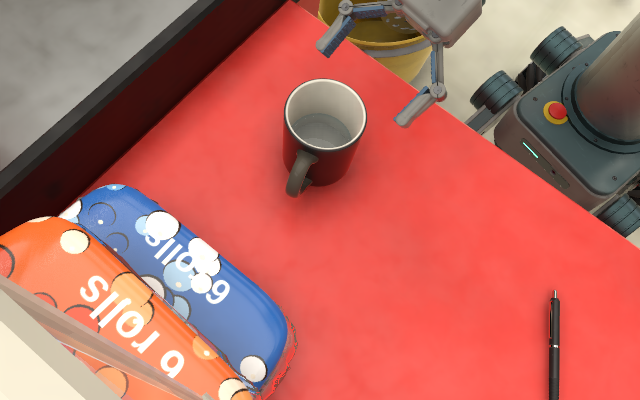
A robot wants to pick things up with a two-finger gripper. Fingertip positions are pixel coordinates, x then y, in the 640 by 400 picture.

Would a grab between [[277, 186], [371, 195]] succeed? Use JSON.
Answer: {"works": false, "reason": "off_balance"}

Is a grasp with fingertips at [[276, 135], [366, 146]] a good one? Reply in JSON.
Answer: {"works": true}

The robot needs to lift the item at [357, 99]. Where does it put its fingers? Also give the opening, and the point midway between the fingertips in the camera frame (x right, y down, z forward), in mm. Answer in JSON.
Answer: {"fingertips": [[277, 141], [367, 142]], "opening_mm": 90, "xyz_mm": [3, -58, 574]}

